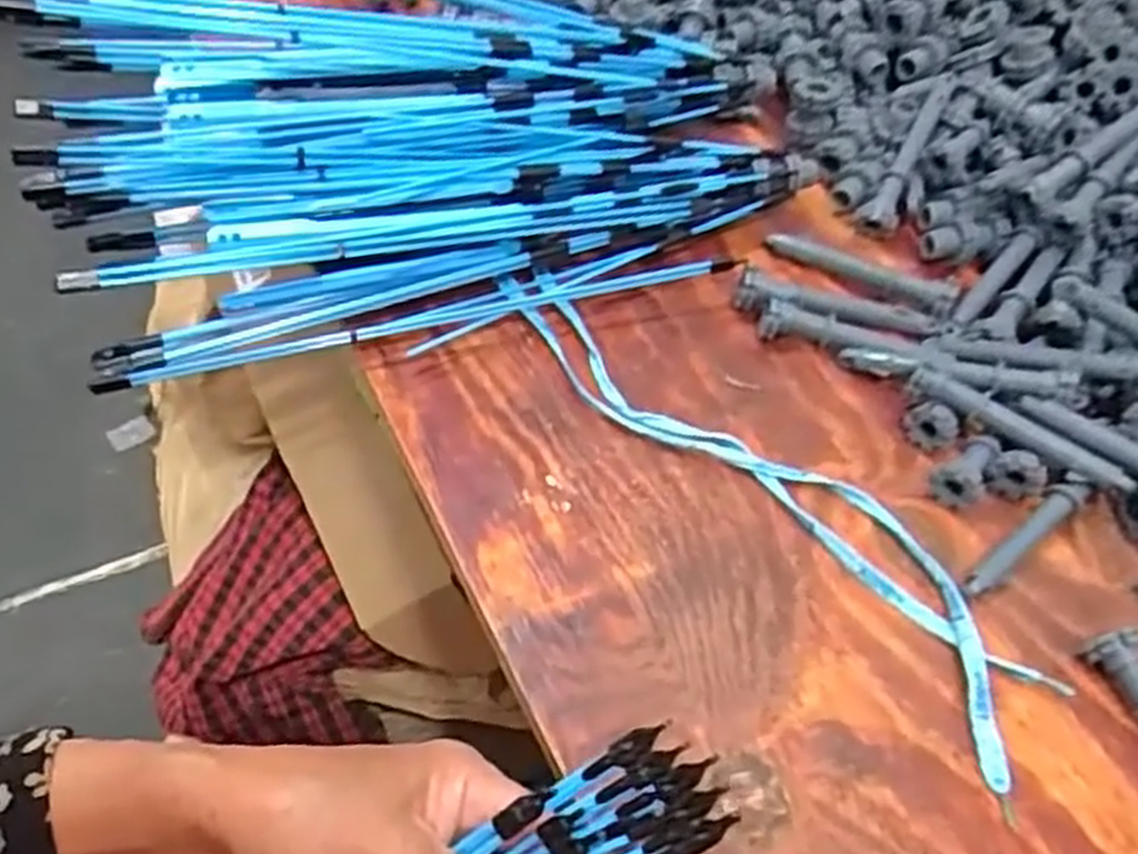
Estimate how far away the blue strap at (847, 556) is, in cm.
42.0
